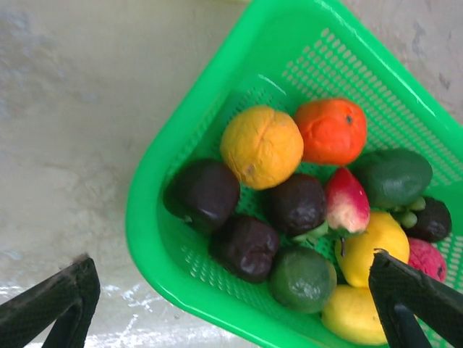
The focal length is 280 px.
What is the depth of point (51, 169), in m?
0.226
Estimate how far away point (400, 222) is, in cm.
32.7
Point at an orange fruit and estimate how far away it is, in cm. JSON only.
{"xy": [262, 143], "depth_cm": 22.8}
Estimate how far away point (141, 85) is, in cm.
26.2
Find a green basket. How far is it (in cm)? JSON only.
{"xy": [291, 52], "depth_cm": 27.1}
